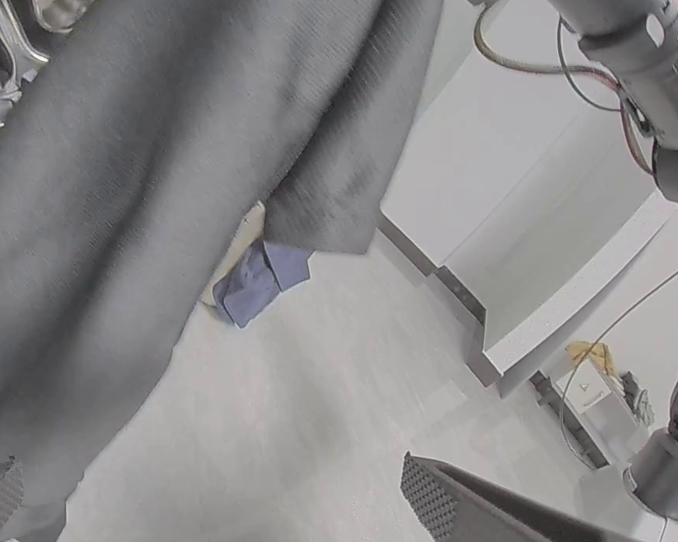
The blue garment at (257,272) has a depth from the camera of 692 millimeters.
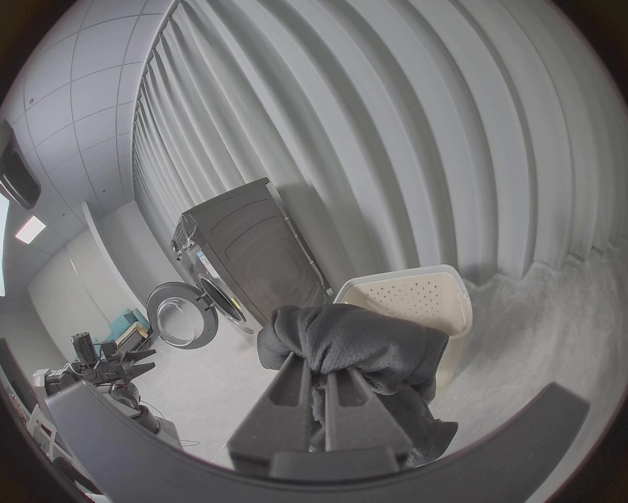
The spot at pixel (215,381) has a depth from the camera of 856 millimeters.
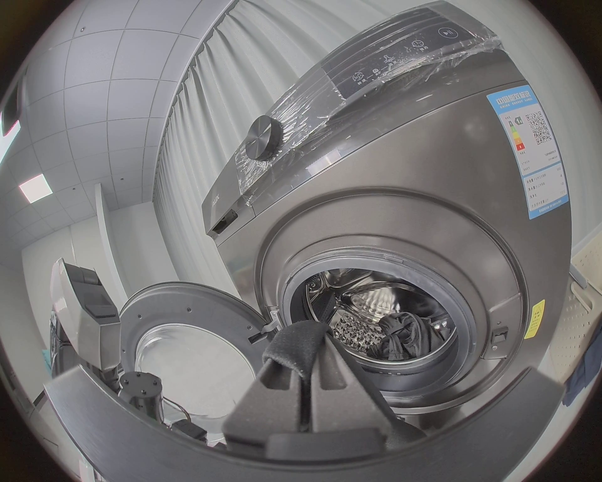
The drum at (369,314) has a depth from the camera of 506 millimeters.
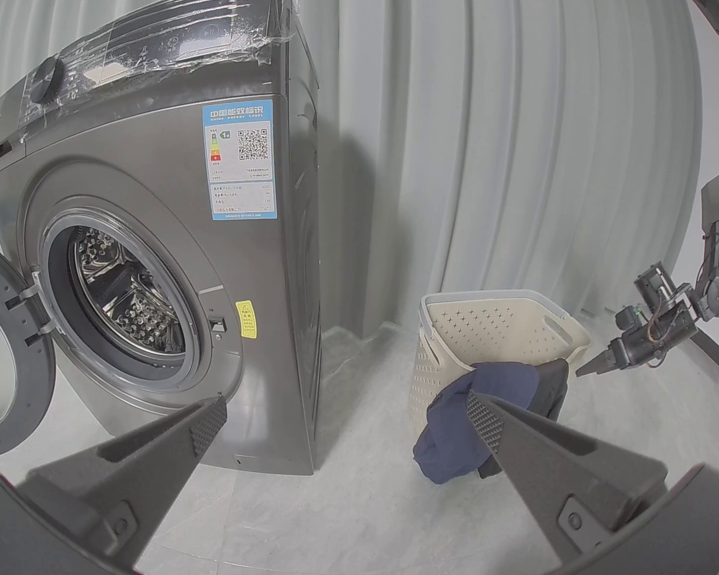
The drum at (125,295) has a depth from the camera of 532 millimeters.
